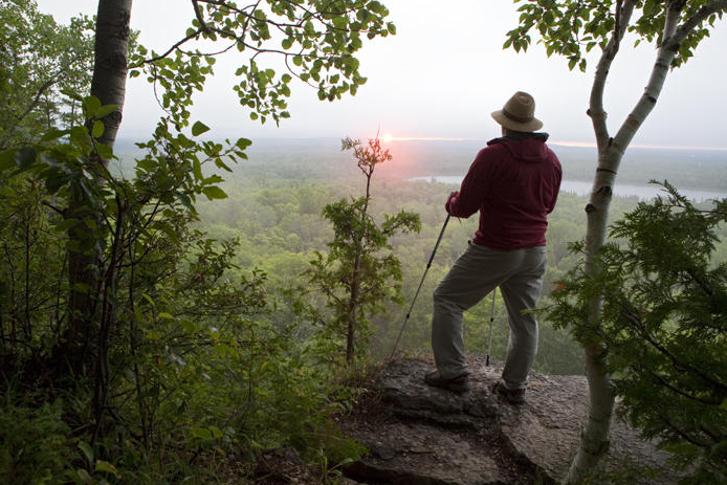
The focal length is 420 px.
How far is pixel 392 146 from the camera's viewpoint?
4442mm

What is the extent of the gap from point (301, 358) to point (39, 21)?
35.6ft

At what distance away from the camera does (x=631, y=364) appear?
163cm

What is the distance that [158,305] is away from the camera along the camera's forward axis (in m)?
1.90

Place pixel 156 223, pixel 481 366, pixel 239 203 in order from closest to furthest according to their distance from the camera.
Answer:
pixel 156 223, pixel 481 366, pixel 239 203

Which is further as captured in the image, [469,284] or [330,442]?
[469,284]

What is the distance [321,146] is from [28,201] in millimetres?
38995

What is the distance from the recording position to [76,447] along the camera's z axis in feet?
5.59

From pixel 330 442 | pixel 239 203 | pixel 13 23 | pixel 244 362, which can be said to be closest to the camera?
pixel 244 362

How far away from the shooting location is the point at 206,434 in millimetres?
1542

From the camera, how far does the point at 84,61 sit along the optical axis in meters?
8.98

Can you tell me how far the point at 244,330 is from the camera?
2.57 meters

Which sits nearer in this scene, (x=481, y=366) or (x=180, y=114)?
(x=180, y=114)

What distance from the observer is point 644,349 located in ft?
5.34

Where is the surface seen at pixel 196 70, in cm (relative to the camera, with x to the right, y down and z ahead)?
(-132, -136, 335)

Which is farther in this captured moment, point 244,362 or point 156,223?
point 244,362

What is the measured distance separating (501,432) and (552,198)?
203 centimetres

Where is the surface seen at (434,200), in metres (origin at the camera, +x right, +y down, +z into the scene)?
(6.85, -4.05, 41.12)

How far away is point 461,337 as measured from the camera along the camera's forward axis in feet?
12.1

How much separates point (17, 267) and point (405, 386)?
309 cm

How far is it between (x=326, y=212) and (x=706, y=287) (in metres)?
3.08

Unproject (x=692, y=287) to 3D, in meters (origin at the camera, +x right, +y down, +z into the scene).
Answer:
(1.19, 0.16, 1.53)

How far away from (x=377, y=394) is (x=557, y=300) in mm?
2289
